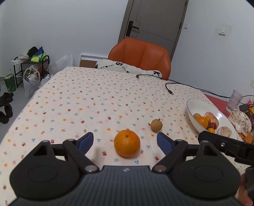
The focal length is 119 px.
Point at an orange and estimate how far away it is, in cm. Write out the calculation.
Location: (127, 143)
Opposite edges: (113, 145), (140, 141)
Span in pixels = √((140 - 113)² + (145 - 141)²) = 27 px
Physical span ≈ 4.0 cm
Depth = focal length · physical span / span in pixels = 119 · 4.0 / 27 = 17.6 cm
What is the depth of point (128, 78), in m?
0.456
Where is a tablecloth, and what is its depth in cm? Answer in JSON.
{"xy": [79, 101], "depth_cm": 26.5}
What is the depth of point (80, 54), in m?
1.467
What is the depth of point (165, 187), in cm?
4.4
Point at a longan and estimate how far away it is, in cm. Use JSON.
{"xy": [156, 125], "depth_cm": 23.0}
